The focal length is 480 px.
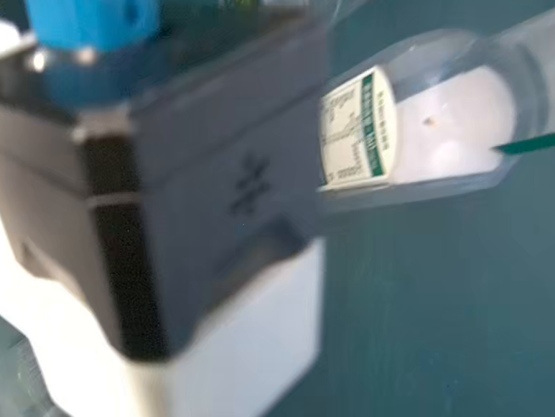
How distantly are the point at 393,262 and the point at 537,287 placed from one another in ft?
0.432

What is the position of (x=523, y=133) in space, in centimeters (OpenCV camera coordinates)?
(7.7, -2.2, 20.0)

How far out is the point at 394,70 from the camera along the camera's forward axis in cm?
22.1

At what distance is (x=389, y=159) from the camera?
223mm

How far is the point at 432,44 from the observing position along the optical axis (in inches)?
8.65

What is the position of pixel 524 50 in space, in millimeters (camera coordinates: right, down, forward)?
(73, -45, 190)

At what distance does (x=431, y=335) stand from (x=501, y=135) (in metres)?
0.215

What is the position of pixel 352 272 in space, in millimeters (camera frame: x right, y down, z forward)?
(46, 42, 361)

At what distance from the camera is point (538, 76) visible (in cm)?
18.6

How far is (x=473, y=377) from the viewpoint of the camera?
0.407 meters

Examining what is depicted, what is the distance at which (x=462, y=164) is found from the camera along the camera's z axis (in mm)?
218

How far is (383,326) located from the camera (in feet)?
1.214

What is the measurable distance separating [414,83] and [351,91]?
2.9 cm

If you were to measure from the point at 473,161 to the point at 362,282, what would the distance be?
0.161 m

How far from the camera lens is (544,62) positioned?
0.602ft

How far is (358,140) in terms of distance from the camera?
9.23 inches
